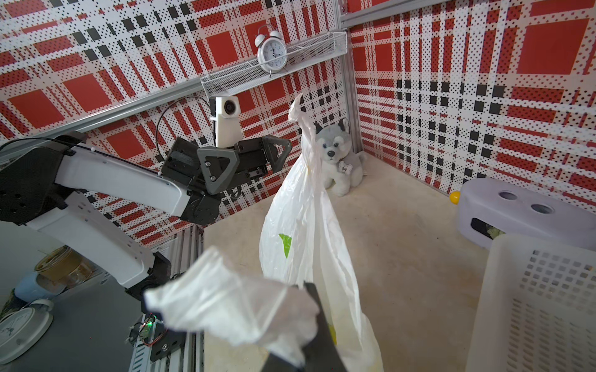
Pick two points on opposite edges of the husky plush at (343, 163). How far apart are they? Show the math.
Actual span ≈ 21.0 cm
Opposite edges: (336, 124), (348, 191)
Span in the image = √((348 - 336)² + (191 - 124)²) = 68 px
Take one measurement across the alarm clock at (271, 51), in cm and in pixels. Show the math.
Actual span ≈ 8.4 cm
Opposite edges: (257, 55), (286, 48)
Span in the image = √((286 - 257)² + (55 - 48)²) = 30 px
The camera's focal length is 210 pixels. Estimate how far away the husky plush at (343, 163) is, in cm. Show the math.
Distance = focal length · actual span / span in the image = 210 · 21.0 / 68 = 64.9 cm
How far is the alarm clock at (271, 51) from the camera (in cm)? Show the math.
Distance = focal length · actual span / span in the image = 210 · 8.4 / 30 = 58.8 cm
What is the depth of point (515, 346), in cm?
32.3
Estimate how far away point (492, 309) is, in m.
0.291
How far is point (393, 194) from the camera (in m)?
0.662
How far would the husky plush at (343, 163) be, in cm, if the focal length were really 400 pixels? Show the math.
Distance = focal length · actual span / span in the image = 400 · 21.0 / 68 = 123.5 cm
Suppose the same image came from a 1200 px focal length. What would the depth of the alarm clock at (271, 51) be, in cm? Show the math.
Distance = focal length · actual span / span in the image = 1200 · 8.4 / 30 = 336.0 cm
